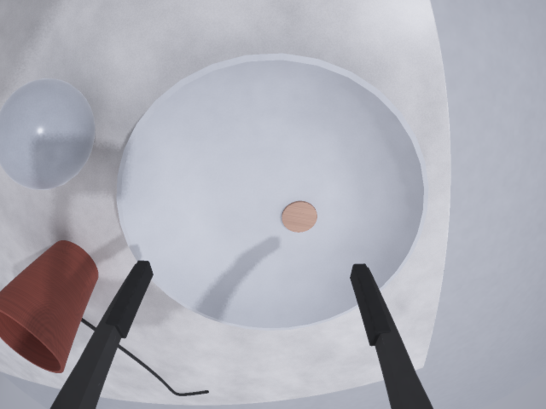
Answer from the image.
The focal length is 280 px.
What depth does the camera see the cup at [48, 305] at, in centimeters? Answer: 14cm
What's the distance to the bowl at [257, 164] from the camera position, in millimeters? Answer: 170mm
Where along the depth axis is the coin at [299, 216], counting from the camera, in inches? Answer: 7in
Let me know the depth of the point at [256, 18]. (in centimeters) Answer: 13cm
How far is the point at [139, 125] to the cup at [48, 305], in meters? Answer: 0.14m
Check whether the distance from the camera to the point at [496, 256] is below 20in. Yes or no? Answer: no
